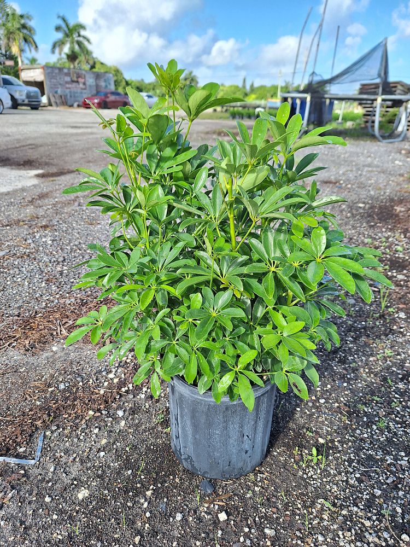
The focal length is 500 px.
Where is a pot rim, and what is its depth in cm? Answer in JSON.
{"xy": [209, 394], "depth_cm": 125.4}
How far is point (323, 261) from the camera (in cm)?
101.0
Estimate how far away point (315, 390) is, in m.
1.773
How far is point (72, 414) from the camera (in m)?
1.639
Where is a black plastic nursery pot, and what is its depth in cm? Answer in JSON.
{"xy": [218, 430], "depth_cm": 132.4}
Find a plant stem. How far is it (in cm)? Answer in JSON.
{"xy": [142, 153], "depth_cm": 120.6}
